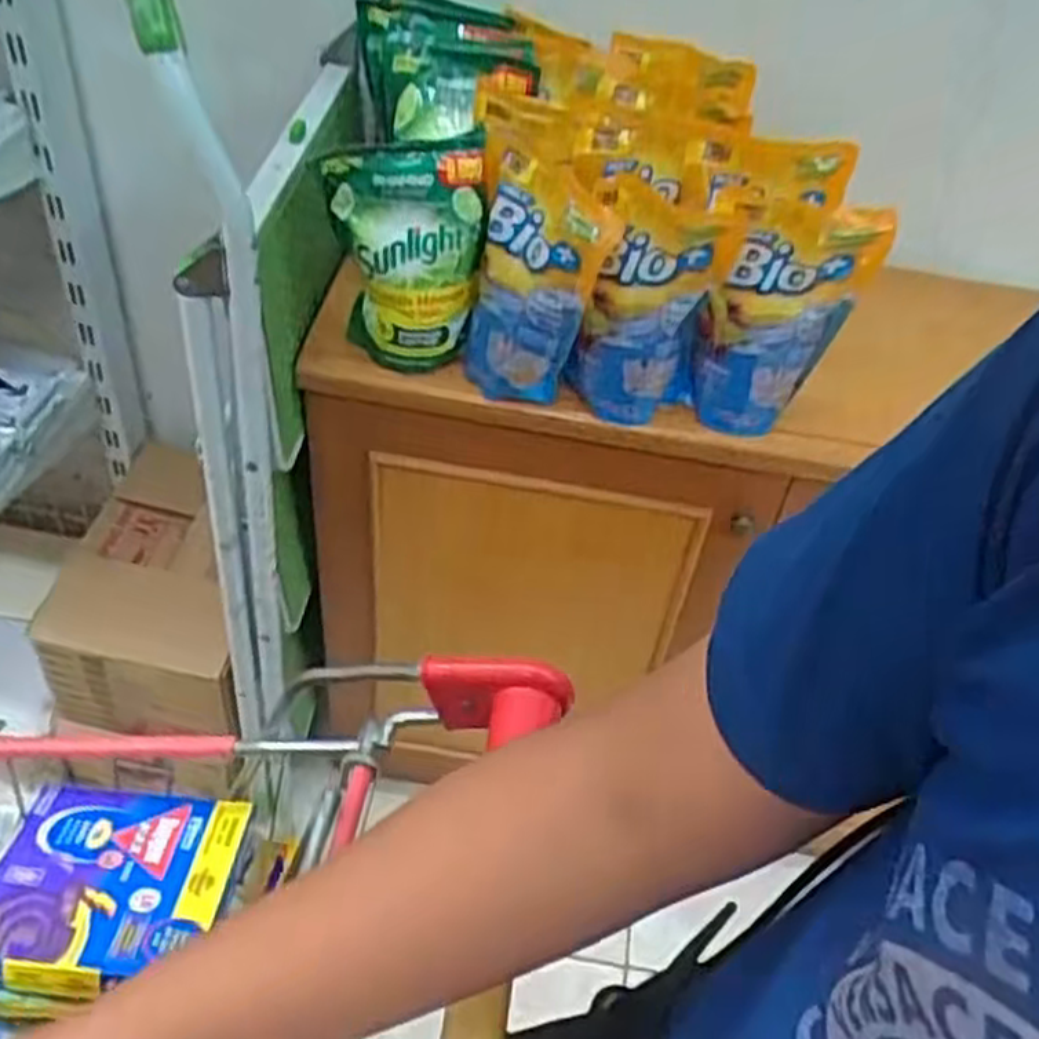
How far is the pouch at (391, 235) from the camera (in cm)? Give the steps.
Endpoints: (400, 144), (400, 371)
Real span ≈ 20.6 cm
Span in the image = 371 − 144 = 227 px
Focal length ≈ 1010 px
Distance = focal length × real span ÷ span in the image = 1010 × 20.6 ÷ 227 = 91.7 cm
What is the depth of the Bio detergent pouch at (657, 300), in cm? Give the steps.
Endpoints: (651, 186), (615, 423)
Real span ≈ 21.6 cm
Span in the image = √((651 − 615)² + (423 − 186)²) = 240 px
Distance = focal length × real span ÷ span in the image = 1010 × 21.6 ÷ 240 = 90.9 cm
